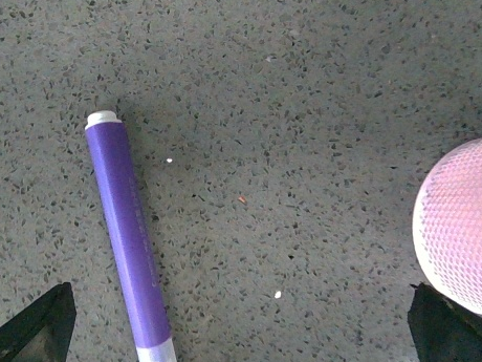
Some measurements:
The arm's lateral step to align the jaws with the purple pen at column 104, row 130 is 47 mm left.
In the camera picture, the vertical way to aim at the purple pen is up.
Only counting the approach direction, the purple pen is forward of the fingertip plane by 84 mm.
